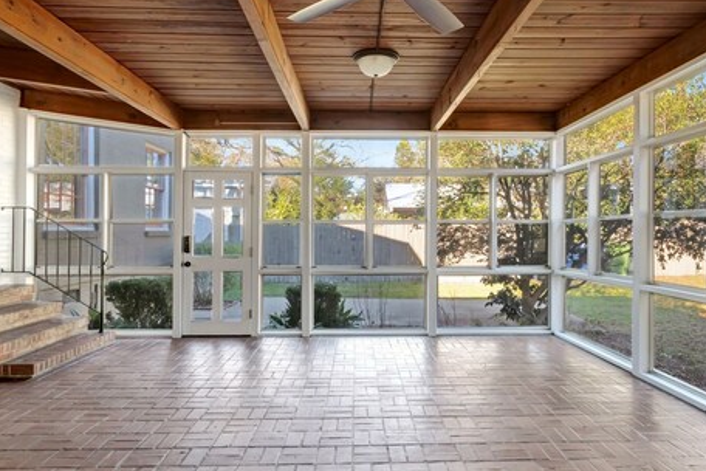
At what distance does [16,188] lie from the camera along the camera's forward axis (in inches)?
230

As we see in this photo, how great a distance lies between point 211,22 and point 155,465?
2.99m

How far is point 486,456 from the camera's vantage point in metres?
2.83

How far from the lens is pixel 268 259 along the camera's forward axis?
624 cm

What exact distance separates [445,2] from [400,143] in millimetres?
3041

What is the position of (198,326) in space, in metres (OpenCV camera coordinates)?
(-1.94, 1.14, 6.14)

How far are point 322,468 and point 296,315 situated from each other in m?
3.63

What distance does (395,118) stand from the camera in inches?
238

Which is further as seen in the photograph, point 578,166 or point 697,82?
point 578,166

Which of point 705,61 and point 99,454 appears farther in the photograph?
point 705,61

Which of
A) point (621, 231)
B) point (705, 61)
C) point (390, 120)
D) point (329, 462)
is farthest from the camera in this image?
point (390, 120)

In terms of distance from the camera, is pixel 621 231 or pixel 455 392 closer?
pixel 455 392

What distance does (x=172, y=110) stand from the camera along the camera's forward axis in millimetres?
5792

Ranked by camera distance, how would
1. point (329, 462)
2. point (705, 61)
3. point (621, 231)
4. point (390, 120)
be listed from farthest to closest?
1. point (390, 120)
2. point (621, 231)
3. point (705, 61)
4. point (329, 462)

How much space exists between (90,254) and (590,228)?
19.9ft

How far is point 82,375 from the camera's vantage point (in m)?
4.49

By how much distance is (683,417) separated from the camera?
3.42m

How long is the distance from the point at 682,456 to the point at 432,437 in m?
1.48

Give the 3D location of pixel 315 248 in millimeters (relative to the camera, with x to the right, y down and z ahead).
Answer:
(-482, 169, 6196)

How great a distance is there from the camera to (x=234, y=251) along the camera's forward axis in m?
6.17

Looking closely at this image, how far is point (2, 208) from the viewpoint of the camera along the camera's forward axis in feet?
18.4

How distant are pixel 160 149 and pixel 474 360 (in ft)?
15.3

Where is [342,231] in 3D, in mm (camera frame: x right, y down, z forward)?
(-124, -51, 6218)
